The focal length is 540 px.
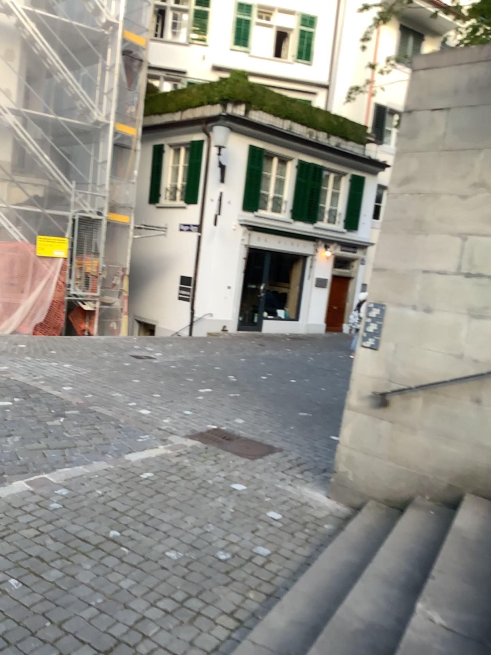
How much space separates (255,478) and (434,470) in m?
1.54

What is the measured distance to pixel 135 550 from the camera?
3.24 m

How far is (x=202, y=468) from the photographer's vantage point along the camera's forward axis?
189 inches

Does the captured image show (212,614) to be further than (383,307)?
No

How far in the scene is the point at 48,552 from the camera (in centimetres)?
312

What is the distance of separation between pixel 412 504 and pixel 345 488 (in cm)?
57

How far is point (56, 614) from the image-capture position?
2.56m

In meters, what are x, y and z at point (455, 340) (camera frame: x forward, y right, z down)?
(3.80, 1.48, 0.14)

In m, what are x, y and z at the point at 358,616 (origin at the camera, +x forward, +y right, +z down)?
(2.44, 0.51, 1.34)

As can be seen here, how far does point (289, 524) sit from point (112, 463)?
1.73 m

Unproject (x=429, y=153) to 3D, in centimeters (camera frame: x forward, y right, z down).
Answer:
(395, 135, -122)

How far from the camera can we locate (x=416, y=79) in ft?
13.1

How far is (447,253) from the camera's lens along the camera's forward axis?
3.85 meters

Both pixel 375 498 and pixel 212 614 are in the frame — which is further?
pixel 375 498

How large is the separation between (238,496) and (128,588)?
153 centimetres

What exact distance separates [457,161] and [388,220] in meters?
0.63

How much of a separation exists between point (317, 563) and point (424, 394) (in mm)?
1451

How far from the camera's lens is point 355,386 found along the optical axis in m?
4.25

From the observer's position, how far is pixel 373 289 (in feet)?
13.8

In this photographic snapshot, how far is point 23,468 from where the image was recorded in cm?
444
